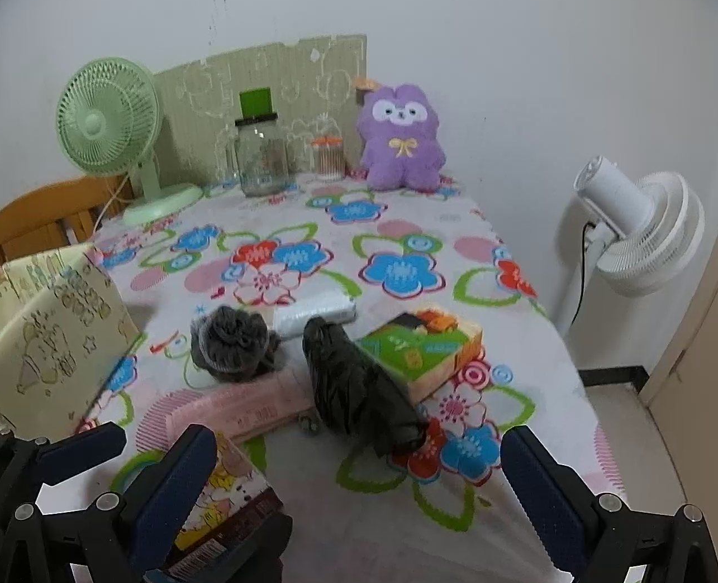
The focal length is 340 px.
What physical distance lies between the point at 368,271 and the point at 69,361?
0.895ft

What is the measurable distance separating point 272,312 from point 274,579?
0.201 metres

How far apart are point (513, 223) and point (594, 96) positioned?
1.217 feet

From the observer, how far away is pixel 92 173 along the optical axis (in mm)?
452

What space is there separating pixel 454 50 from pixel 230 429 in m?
0.692

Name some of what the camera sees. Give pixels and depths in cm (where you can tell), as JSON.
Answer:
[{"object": "black rolled cloth", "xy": [355, 389], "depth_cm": 15.6}, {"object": "purple plush bunny", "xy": [405, 141], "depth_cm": 51.1}, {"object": "yellow fabric basket", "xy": [31, 339]}, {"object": "pink tissue pack", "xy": [243, 409], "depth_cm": 19.1}, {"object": "white pack", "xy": [313, 314]}, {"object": "cartoon-printed box", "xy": [215, 517], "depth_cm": 11.9}]

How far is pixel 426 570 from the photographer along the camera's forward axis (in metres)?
0.117

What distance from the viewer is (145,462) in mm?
165

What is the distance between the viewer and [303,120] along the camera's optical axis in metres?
0.616

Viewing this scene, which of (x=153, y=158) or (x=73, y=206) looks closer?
(x=153, y=158)

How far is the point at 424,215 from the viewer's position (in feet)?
1.471

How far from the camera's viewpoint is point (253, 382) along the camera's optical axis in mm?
210

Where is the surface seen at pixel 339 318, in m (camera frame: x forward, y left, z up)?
(0.257, 0.015, -0.020)

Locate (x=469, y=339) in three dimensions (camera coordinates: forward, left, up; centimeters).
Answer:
(21.2, -7.1, -3.0)

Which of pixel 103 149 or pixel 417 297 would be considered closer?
pixel 417 297

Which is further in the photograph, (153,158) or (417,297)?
(153,158)

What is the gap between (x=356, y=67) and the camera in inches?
21.80

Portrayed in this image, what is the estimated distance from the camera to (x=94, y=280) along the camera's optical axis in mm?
211
